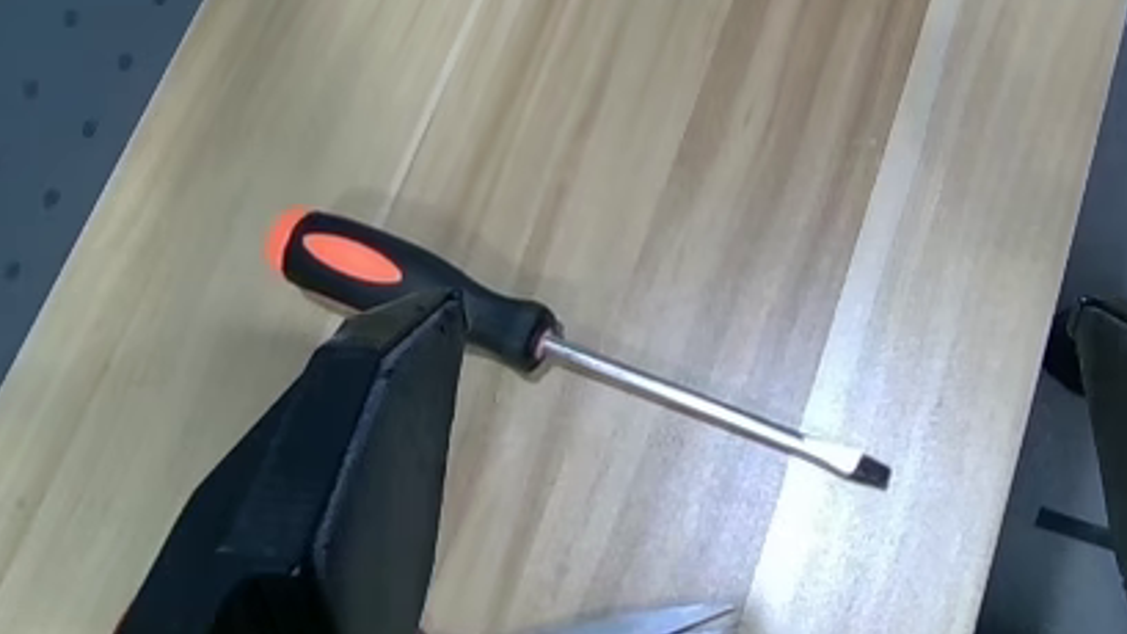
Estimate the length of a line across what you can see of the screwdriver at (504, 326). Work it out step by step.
True size ≈ 17.9 cm
Endpoints: (274, 234), (888, 480)
Size in pixels = √((888 - 274)² + (480 - 234)²) = 661 px
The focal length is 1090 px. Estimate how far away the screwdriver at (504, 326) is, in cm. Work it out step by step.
Depth = focal length × true size / size in pixels = 1090 × 17.9 / 661 = 29.5 cm
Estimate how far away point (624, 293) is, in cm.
29.8
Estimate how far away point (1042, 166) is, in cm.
28.7
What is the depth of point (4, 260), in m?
0.32
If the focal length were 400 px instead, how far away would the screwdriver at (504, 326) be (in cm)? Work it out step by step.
Depth = focal length × true size / size in pixels = 400 × 17.9 / 661 = 10.8 cm
